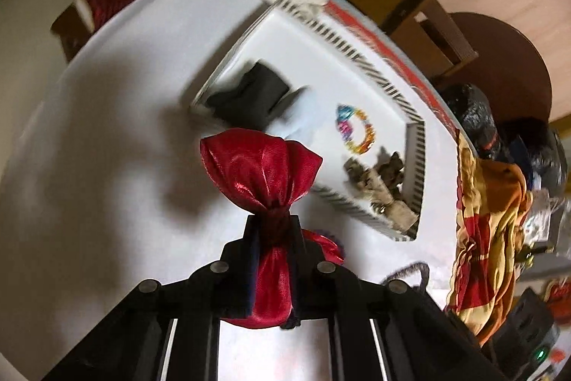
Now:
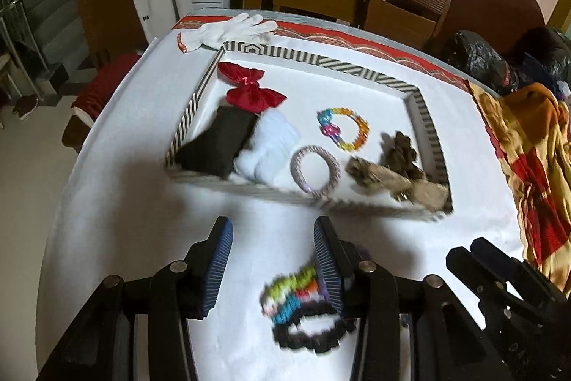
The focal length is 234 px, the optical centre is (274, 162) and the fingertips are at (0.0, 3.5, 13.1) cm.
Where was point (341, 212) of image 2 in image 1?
[329, 201]
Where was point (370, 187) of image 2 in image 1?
[362, 192]
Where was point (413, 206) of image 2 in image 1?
[386, 221]
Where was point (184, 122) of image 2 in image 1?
[223, 64]
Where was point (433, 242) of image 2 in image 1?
[386, 256]
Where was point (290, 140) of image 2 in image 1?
[315, 125]
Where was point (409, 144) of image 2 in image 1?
[401, 167]
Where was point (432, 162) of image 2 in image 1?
[411, 190]
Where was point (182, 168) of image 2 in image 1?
[215, 114]
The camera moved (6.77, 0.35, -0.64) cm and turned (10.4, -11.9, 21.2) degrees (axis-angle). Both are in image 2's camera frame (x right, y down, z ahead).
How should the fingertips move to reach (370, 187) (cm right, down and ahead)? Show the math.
In image 1: (362, 192)
Lens distortion: small
Without the rotation = (362, 192) rotated by (-10.4, 11.9, -21.2) degrees = (440, 192)
Shift in x = 440 − 370 = 70 px
Pixels from centre = 440 − 274 = 166 px
Depth = (focal length × move right − pixels from centre × move ahead) ÷ shift = (234 × 6.77 − 166 × (-0.64)) ÷ 70 = (1584.18 − (-106.24)) ÷ 70 = 1690.42 ÷ 70 = 24.1 cm
Right of the camera ≈ 10.6 cm
Down from the camera ≈ 2.8 cm
From the fingertips = (right, down, depth) − fingertips = (10.6, 2.8, 24.1) − (0.0, 3.5, 13.1) = (10.6, -0.7, 11.0) cm
Would the fingertips close on that exact spot? no
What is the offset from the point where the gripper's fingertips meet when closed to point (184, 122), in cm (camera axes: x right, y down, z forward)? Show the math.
In image 1: (223, 64)
Lens distortion: small
Without the rotation = (223, 64) rotated by (-10.4, 11.9, -21.2) degrees = (251, 127)
Shift in x = 251 − 184 = 67 px
Pixels from centre = 251 − 274 = -23 px
Depth = (focal length × move right − pixels from centre × move ahead) ÷ shift = (234 × 6.77 − (-23) × (-0.64)) ÷ 67 = (1584.18 − 14.72) ÷ 67 = 1569.46 ÷ 67 = 23.4 cm
Right of the camera ≈ -9.6 cm
Down from the camera ≈ -4.3 cm
From the fingertips = (right, down, depth) − fingertips = (-9.6, -4.3, 23.4) − (0.0, 3.5, 13.1) = (-9.6, -7.8, 10.3) cm
Would the fingertips close on that exact spot? no
